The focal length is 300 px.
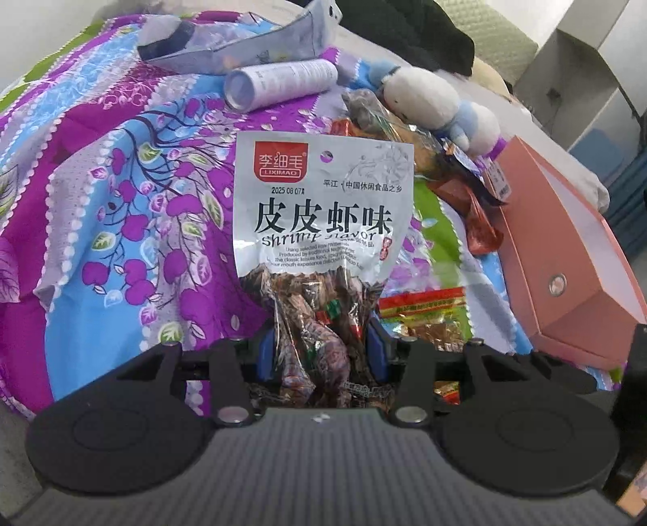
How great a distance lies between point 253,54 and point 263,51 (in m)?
0.013

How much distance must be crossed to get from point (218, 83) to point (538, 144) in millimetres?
925

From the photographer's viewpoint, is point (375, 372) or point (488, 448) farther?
point (375, 372)

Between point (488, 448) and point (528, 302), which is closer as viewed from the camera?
point (488, 448)

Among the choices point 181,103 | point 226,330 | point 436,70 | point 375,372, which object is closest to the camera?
point 375,372

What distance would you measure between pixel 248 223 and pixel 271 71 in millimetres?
257

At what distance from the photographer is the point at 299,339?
5.15 inches

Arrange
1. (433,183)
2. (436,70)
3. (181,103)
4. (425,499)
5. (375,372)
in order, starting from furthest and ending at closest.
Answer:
(436,70) > (433,183) > (181,103) > (375,372) > (425,499)

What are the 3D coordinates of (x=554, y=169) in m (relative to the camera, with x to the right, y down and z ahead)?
(0.415, -0.152, 0.411)

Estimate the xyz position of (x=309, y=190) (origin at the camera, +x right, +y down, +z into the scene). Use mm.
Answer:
(-8, -40, 188)

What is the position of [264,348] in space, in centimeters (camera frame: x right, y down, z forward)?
(-2.2, 3.5, 10.9)

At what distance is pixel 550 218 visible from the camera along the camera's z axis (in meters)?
0.290

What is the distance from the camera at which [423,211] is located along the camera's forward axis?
1.129 feet

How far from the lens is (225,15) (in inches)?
16.66

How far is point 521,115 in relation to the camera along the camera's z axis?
873mm

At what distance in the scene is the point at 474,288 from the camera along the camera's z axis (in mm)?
297

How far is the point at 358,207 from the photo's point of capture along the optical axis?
19.1 cm

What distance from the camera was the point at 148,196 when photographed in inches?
8.36

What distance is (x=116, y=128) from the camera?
187 mm

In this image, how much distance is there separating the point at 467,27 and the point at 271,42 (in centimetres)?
183.4

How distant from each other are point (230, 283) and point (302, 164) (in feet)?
0.313

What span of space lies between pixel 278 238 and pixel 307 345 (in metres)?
0.078

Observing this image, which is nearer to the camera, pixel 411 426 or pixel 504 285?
pixel 411 426
